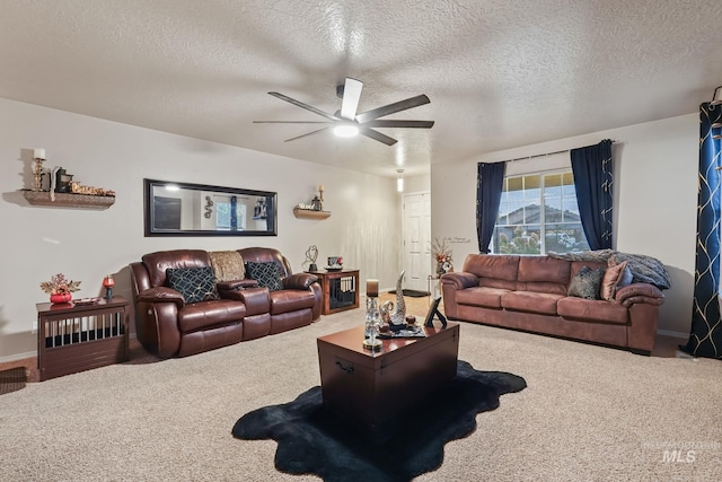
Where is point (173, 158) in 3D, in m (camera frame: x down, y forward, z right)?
(-1.09, 4.55, -2.48)

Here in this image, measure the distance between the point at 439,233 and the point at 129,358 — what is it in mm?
4928

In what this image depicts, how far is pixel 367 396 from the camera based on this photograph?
6.82 feet

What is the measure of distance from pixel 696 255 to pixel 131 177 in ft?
21.1

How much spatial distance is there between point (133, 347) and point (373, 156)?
13.9 feet

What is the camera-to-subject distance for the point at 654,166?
4.21 meters

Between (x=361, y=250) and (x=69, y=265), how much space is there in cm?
464

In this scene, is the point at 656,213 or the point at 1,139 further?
the point at 656,213

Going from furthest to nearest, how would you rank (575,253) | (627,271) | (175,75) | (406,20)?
(575,253) → (627,271) → (175,75) → (406,20)

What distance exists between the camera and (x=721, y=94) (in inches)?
129

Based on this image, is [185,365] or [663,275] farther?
[663,275]

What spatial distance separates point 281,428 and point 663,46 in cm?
374

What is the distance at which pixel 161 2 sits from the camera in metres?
2.04

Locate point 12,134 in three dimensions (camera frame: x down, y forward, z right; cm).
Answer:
(-106, 347, -349)

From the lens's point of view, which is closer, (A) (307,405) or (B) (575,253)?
(A) (307,405)

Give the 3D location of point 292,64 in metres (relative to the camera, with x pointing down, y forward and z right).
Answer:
(-1.41, 2.77, -0.55)

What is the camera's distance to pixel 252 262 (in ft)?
16.0

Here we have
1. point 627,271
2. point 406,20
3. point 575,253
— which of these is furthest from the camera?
point 575,253

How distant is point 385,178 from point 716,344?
5.74m

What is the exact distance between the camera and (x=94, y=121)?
12.9 ft

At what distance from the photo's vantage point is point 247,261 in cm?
488

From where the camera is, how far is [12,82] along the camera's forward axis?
306 centimetres

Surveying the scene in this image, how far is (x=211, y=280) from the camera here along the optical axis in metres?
4.18
